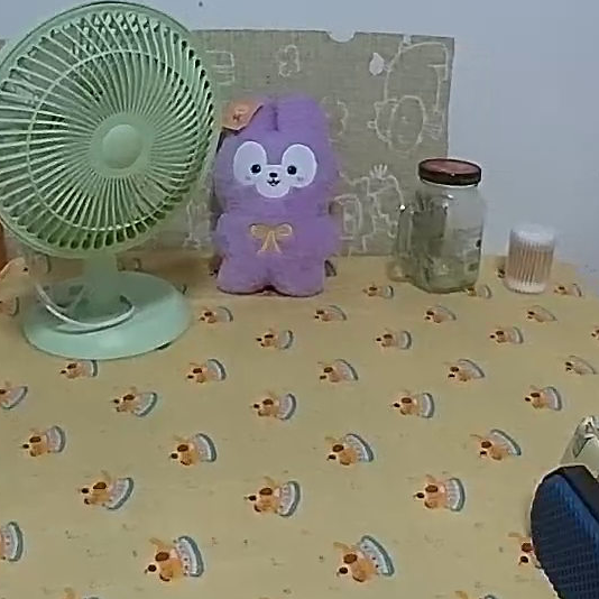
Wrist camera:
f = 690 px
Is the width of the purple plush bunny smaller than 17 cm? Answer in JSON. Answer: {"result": true}
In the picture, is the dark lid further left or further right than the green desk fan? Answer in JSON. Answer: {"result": "right"}
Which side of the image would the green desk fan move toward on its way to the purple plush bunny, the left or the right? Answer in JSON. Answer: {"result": "right"}
